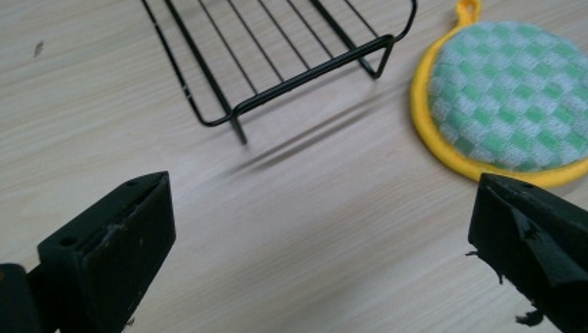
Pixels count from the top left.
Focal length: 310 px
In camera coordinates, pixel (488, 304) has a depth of 6.7 in.
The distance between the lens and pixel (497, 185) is 3.1 in.
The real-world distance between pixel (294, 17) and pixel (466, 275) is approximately 8.7 in.
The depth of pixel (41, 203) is 7.7 in.
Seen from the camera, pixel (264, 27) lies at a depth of 9.7 in.
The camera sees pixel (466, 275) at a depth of 6.9 in.
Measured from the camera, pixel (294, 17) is 9.8 in away.
